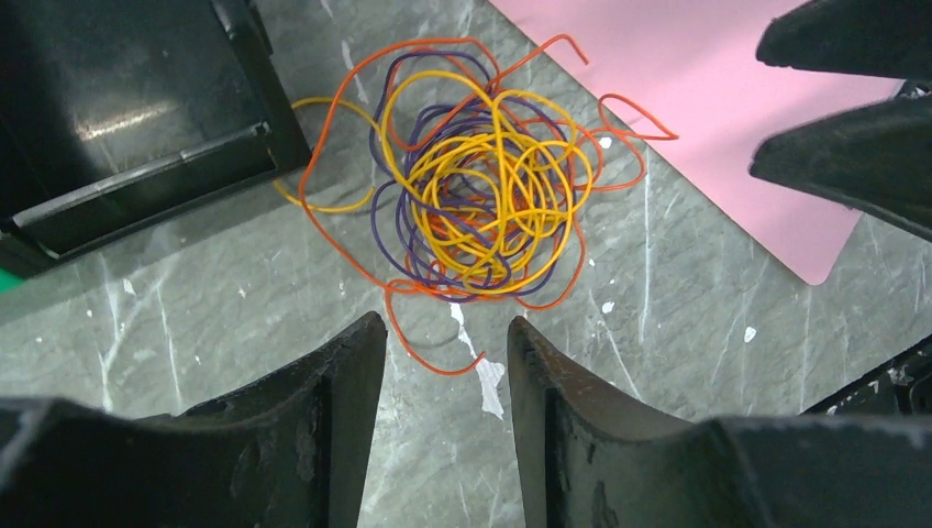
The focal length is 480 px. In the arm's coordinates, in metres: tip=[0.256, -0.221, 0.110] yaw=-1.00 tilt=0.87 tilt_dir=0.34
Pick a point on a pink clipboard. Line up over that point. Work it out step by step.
Pink clipboard: at (670, 48)
Spot straight below the gripper: (401, 290)
Offset right in the picture ≈ 0.153 m
Offset up in the picture ≈ 0.138 m
Picture right, in the arm's axes = (cos(yaw), sin(yaw)) = (cos(-1.00), sin(-1.00)) = (0.540, -0.841)
Picture up, in the arm's axes = (-sin(yaw), cos(yaw)) = (0.841, 0.540)
Move = offset right * picture right + offset up * picture up = 0.153 * (0.540, -0.841) + 0.138 * (0.841, 0.540) = (0.199, -0.054) m
New position = tip + move = (0.256, -0.221) + (0.199, -0.054) = (0.455, -0.275) m
Length of the move = sqrt(0.199^2 + (-0.054)^2) = 0.206 m
Already lined up (within 0.02 m)? 0.206 >= 0.02, so no
